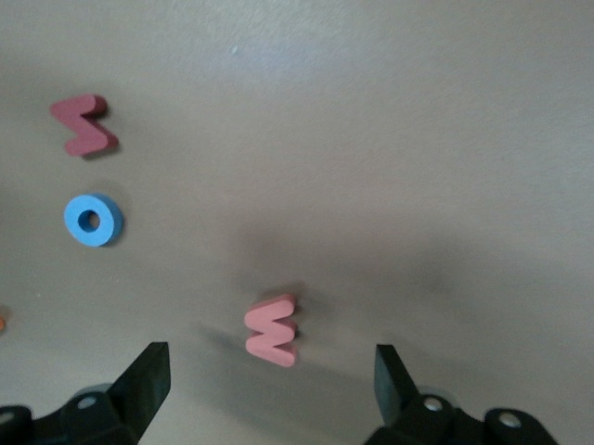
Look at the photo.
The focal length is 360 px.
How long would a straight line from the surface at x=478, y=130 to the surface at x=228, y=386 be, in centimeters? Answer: 17.6 cm.
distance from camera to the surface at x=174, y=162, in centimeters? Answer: 16.8 cm.
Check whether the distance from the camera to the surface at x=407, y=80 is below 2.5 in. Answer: No.
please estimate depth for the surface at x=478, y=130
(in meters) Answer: 0.152 m.
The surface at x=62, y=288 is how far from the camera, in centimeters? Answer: 18.9 cm.
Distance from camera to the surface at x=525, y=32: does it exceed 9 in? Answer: No.
